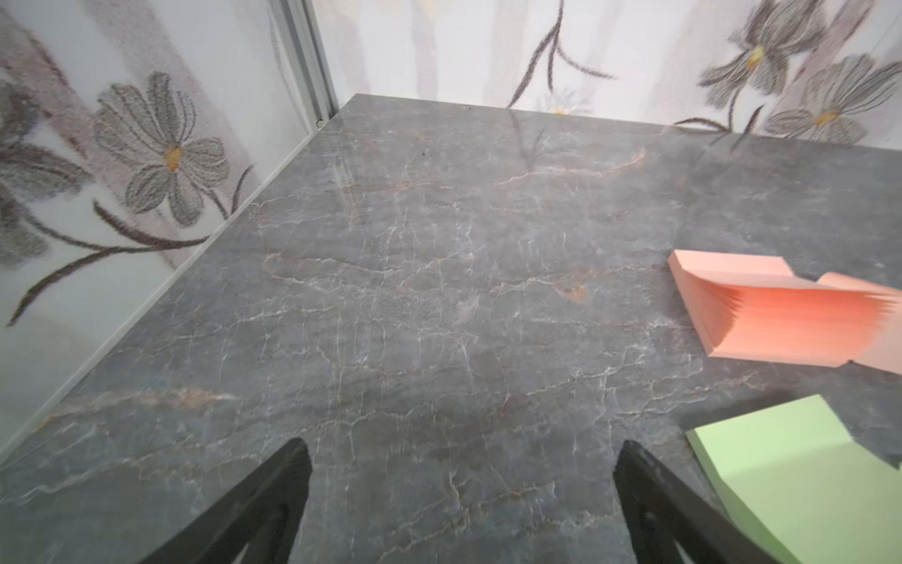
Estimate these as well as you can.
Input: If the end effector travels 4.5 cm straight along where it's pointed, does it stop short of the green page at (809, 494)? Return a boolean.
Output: False
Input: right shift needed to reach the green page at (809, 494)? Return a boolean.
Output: True
